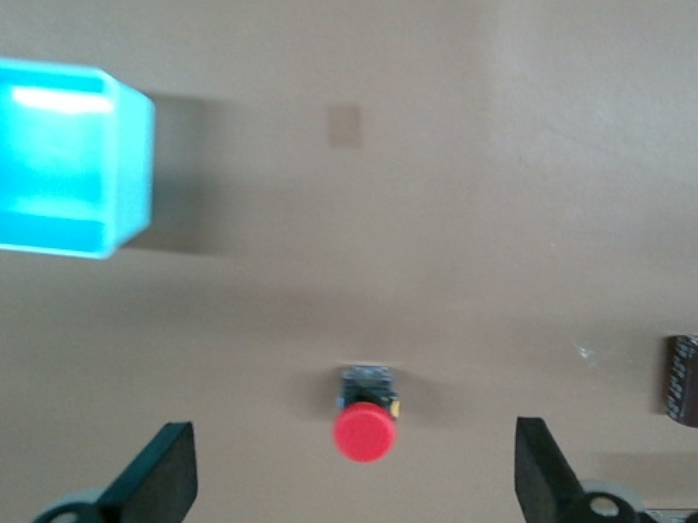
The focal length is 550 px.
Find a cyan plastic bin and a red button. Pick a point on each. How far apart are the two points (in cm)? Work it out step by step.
Cyan plastic bin: at (44, 140), depth ~ 37.7 cm
Red button: at (365, 431), depth ~ 33.5 cm
Offset in the image plane ~ 29.3 cm
Depth offset = 37.7 - 33.5 = 4.2 cm
Straight-line distance = sqrt(offset in the image plane**2 + depth offset**2) = sqrt(29.3**2 + 4.2**2) = 29.6 cm
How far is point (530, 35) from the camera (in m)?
0.374
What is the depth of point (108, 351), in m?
0.399
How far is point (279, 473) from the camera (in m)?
0.418
